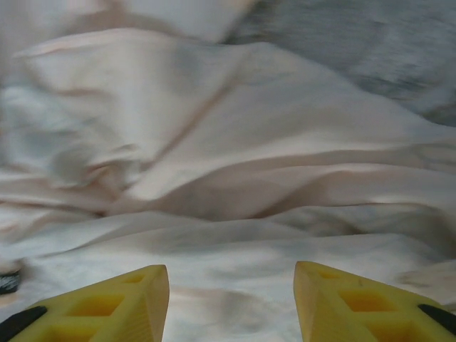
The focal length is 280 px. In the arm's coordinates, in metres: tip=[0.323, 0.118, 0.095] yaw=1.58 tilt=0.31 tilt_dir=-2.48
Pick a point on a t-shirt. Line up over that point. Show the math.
T-shirt: at (235, 163)
Going straight down, the gripper lands at: (255, 205)
Offset right in the image ≈ -0.011 m
Offset up in the image ≈ 0.026 m
Image right, in the arm's axes = (cos(yaw), sin(yaw)) = (cos(1.58), sin(1.58)) = (-0.009, 1.000)
Image up, in the arm's axes = (-sin(yaw), cos(yaw)) = (-1.000, -0.009)
Move = offset right × image right + offset up × image up = -0.011 × (-0.009, 1.000) + 0.026 × (-1.000, -0.009) = (-0.026, -0.011) m
Target = tip + move = (0.323, 0.118) + (-0.026, -0.011) = (0.297, 0.107) m
Distance to move = √((-0.026)² + (-0.011)²) = 0.028 m
Lined up already (within 0.02 m)? 0.028 ≥ 0.02, so no
